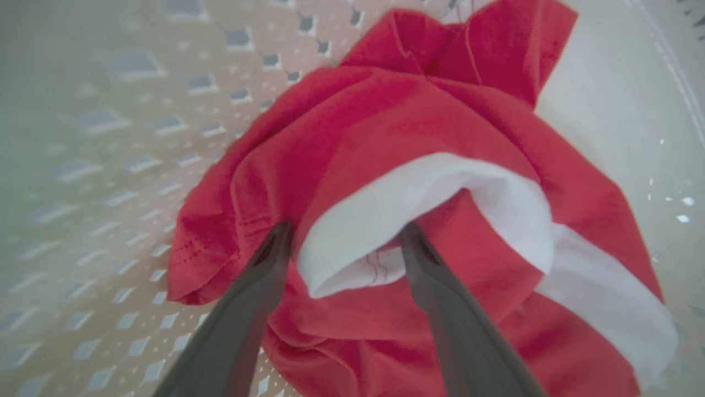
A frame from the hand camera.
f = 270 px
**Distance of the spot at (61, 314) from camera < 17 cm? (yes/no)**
Yes.

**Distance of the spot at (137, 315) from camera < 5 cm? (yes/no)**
No.

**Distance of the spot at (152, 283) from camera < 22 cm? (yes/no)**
Yes.

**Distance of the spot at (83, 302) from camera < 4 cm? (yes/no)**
No.

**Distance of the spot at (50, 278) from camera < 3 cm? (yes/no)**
No.

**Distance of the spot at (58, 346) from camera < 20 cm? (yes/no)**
Yes.

